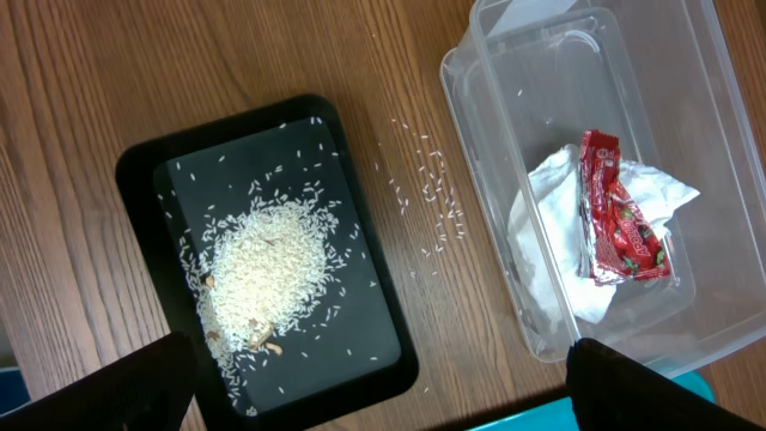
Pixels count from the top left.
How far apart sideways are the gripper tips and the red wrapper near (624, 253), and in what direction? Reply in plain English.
My estimate is 20.6 cm to the right.
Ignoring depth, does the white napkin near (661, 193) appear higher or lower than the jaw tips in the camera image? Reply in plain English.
In the camera image, the white napkin near (661, 193) appears higher than the jaw tips.
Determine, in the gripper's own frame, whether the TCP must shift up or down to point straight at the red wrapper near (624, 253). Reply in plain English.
To aim directly at the red wrapper near (624, 253), the end effector must shift, in its own frame, down.
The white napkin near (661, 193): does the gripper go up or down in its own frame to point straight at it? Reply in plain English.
In gripper coordinates, pointing straight at the white napkin near (661, 193) requires the gripper to move down.
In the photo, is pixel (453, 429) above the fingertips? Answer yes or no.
No.
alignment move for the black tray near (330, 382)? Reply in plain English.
Approximately 5.1 cm to the left and 23.1 cm down.
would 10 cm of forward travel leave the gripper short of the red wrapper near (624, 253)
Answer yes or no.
yes
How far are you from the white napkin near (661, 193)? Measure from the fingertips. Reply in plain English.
Roughly 35.5 cm.
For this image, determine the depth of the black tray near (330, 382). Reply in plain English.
36.9 cm.
